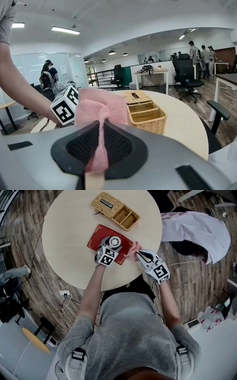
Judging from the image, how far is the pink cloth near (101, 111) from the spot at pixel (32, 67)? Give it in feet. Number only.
12.9
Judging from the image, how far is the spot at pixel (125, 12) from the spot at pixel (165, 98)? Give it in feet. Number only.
12.7
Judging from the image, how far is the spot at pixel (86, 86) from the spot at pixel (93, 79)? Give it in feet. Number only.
2.1
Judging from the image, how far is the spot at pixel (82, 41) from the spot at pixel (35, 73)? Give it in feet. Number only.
10.7
